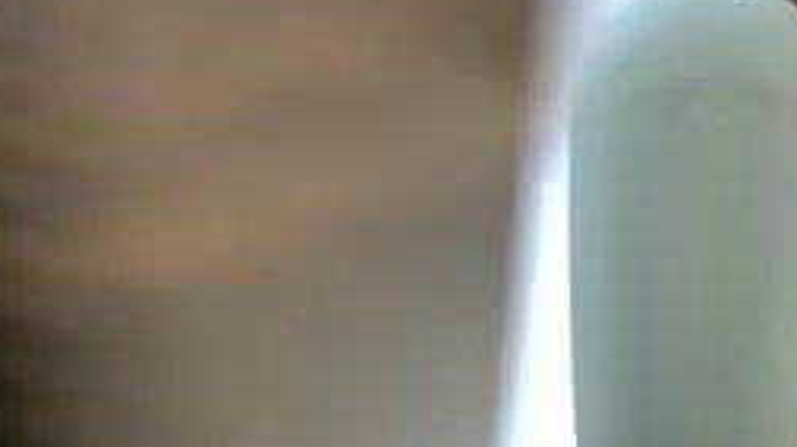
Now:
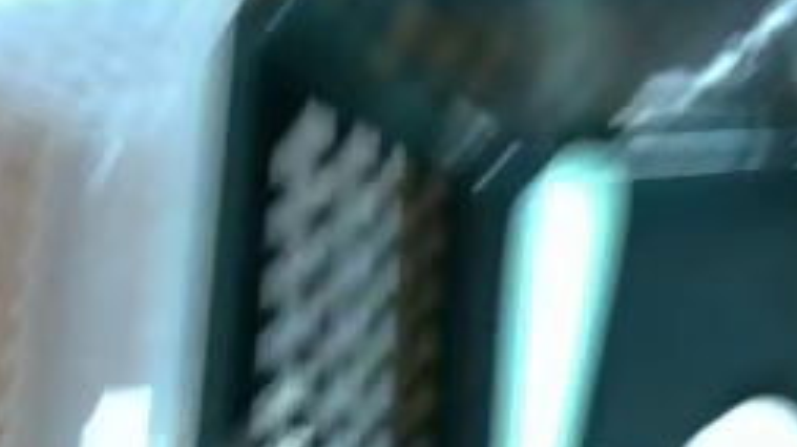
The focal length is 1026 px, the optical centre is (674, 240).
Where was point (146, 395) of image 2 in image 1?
out of view
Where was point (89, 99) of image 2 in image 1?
out of view
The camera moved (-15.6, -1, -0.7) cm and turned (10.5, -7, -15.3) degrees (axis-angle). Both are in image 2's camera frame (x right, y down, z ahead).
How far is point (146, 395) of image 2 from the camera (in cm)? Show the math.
Match in image 1: out of view, so can't triangulate
Estimated depth ≈ 27.0 cm
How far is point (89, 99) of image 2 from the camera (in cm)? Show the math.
Match in image 1: out of view, so can't triangulate
Estimated depth ≈ 27.0 cm
